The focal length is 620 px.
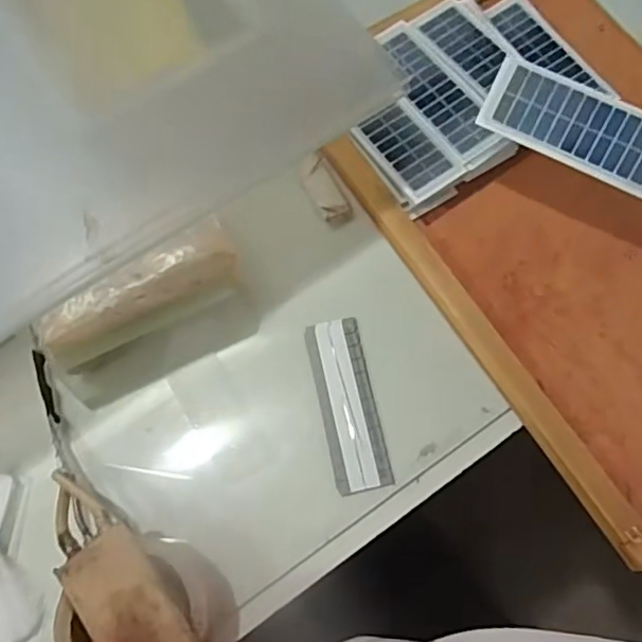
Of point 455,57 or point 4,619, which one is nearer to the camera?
point 4,619

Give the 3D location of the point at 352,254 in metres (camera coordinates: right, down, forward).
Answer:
(0.027, -0.054, 0.505)

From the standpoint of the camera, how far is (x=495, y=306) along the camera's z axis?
47.4 centimetres

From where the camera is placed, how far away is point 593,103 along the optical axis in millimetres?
424

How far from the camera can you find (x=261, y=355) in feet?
1.577

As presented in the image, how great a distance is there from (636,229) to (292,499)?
0.340 meters

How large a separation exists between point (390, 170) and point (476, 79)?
0.113 meters

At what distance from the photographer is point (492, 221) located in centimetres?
50.1

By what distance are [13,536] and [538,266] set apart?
17.16 inches

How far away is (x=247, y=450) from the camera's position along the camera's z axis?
0.458 meters

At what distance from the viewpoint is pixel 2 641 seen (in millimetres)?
414

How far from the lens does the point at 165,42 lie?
1.495 feet

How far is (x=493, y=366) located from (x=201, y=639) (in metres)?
0.262

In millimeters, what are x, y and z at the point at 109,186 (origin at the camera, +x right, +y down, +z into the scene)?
(-134, -85, 403)

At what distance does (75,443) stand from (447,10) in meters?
0.467

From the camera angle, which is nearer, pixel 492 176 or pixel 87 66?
pixel 87 66

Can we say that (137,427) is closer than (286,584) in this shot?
No

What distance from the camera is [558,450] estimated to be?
0.417 m

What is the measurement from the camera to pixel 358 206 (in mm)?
512

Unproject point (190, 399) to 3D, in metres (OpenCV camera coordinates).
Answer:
(-0.098, 0.060, 0.474)

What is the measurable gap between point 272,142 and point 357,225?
0.396ft
